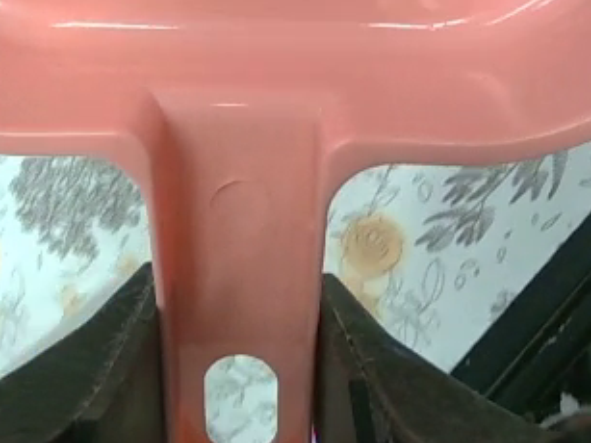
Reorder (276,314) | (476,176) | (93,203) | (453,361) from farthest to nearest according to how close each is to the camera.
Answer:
(93,203), (453,361), (476,176), (276,314)

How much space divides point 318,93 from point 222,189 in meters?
0.020

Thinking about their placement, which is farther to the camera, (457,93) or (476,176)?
(476,176)

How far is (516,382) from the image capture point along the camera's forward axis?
34.2cm

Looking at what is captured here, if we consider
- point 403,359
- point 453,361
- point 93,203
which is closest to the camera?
point 403,359

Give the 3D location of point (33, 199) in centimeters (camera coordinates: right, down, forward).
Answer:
(-13.4, -1.1, 37.9)

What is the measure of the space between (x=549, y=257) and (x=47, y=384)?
10.30 inches

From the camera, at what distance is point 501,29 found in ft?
0.400

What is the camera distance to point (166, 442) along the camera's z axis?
12.6 cm

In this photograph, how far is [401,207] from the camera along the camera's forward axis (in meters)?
0.323

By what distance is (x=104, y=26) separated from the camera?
122mm

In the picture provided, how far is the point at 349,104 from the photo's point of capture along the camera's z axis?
0.358ft

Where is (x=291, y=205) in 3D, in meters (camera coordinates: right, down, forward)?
(-0.001, -0.002, 0.113)

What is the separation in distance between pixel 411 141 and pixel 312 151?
1.5 cm

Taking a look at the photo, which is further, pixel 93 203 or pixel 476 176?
pixel 93 203

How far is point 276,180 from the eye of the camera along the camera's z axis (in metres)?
0.111

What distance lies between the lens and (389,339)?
0.105 m

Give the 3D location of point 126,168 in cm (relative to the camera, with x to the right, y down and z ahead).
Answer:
(-2.4, -0.7, 10.4)

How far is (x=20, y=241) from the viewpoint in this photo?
0.391 meters

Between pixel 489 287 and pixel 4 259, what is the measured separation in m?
0.250

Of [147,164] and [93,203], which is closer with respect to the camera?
[147,164]

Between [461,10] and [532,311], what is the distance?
229 mm

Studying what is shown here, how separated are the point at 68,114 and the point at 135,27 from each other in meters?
0.025
